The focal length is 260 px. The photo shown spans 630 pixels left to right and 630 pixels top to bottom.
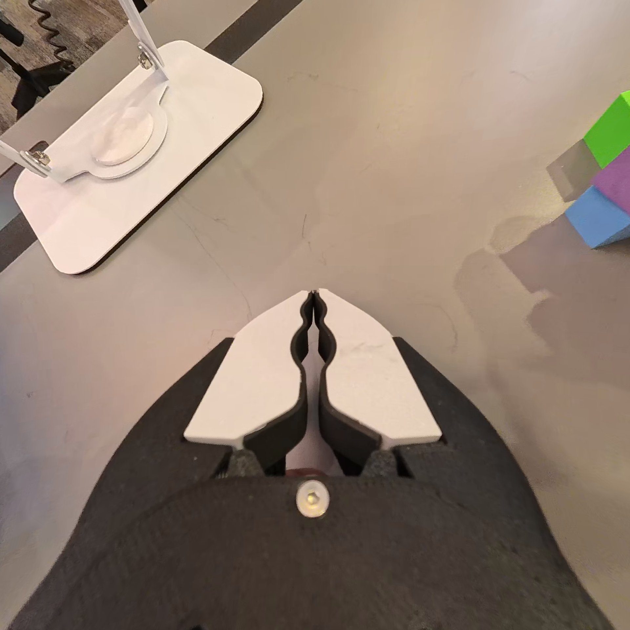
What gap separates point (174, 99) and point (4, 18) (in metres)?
3.973

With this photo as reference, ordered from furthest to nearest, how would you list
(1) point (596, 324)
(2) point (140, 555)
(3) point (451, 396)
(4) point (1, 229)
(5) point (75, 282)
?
(4) point (1, 229), (5) point (75, 282), (1) point (596, 324), (3) point (451, 396), (2) point (140, 555)

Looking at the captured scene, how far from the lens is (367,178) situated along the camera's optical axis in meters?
0.179

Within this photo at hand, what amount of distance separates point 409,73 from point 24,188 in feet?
1.175

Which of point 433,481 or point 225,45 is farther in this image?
point 225,45

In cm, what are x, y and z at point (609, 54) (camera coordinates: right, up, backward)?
(18.5, 16.4, -16.6)

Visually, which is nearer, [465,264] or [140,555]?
[140,555]

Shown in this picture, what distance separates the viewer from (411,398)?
72 mm

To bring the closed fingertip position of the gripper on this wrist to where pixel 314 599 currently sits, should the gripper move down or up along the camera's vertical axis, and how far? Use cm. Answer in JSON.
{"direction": "down", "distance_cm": 5.2}

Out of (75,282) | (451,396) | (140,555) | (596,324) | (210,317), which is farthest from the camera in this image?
(75,282)

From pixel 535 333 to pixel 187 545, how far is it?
0.162 metres

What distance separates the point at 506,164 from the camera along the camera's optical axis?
161 millimetres

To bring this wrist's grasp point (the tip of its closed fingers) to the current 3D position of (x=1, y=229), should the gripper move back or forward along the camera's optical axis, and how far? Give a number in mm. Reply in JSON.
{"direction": "forward", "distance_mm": 107}

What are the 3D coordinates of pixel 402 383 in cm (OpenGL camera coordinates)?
(2.6, -2.0, -7.7)

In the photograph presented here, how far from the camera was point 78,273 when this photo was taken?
0.207 metres

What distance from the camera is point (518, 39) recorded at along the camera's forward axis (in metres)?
0.184

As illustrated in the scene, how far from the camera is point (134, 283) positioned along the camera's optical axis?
7.77 inches

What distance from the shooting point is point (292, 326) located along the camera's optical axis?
100 mm

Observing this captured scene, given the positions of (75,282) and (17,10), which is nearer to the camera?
(75,282)

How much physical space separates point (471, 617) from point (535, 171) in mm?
204

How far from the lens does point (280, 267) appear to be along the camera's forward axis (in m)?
0.175

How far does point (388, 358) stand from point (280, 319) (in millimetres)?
44

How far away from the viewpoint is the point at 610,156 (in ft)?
0.466

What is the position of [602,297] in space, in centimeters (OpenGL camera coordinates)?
(14.2, 0.9, -13.1)

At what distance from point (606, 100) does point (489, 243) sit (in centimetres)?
11.6

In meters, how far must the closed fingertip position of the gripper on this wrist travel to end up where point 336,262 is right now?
0.036

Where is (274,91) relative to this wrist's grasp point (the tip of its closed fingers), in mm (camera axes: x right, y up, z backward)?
(-34, 178, -80)
